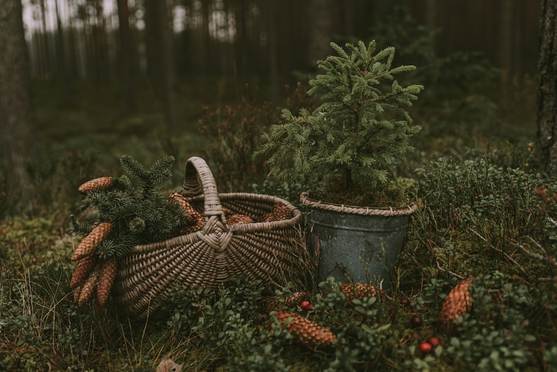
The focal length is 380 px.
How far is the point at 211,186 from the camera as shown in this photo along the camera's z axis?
2.42 meters

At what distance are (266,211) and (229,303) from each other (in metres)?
1.07

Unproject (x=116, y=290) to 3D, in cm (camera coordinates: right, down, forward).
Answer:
(-107, 69, 255)

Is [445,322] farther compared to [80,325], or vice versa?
[80,325]

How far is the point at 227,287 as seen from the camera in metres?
2.51

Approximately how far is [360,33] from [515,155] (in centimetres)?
618

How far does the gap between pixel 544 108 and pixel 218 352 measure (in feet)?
11.3

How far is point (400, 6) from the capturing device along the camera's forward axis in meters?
6.36

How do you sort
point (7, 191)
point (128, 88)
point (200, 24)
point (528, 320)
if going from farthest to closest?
point (200, 24) → point (128, 88) → point (7, 191) → point (528, 320)

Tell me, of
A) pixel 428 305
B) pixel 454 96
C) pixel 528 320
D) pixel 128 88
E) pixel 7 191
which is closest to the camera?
pixel 528 320

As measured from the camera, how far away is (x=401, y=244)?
2.59 metres

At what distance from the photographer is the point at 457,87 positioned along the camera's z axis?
6.93m

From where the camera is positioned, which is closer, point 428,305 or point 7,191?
point 428,305

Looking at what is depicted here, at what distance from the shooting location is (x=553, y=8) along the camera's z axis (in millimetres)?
3297

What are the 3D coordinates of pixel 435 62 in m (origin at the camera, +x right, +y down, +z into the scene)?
(2.60, -2.05, 6.36)

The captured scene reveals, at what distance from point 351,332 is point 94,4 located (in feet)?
102

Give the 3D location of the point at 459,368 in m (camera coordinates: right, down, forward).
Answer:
(0.85, 0.86, 1.80)

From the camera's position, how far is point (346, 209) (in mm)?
2344

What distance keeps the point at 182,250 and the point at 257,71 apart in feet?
102

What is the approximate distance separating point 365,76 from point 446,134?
4.47 metres

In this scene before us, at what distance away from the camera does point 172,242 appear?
7.72 feet

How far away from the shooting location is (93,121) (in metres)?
18.4

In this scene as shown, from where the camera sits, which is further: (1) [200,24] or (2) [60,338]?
(1) [200,24]
